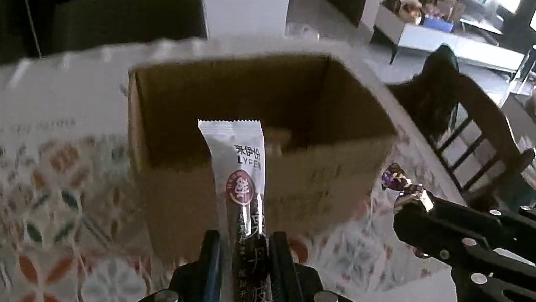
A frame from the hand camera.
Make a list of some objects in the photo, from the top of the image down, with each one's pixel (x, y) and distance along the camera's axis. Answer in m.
- dark chair: [426, 97], 0.665 m
- wooden chair: [495, 135], 0.475 m
- cardboard box: [343, 138], 0.354 m

